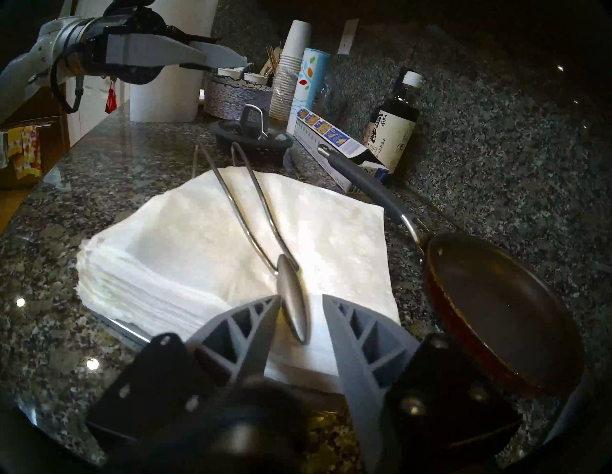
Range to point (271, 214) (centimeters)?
Looks like 18.6 centimeters.

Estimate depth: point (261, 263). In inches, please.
5.6 inches, roughly.

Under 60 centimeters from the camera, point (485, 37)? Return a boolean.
true

